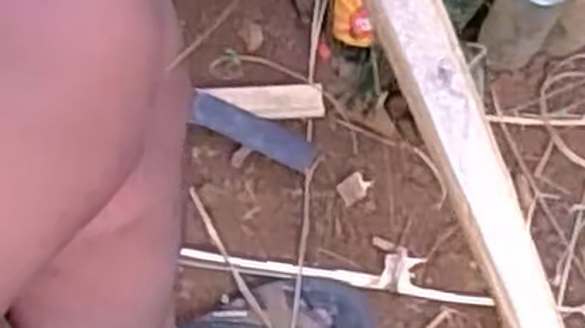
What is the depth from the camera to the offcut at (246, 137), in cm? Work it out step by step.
Edges: (192, 103), (313, 160)
True size across the view ≈ 13.1 cm
Size in pixels = sqrt((313 - 192)^2 + (160 - 103)^2) = 134 px
Focal length ≈ 1010 px
Depth = focal length * true size / size in pixels = 1010 * 13.1 / 134 = 98.7 cm
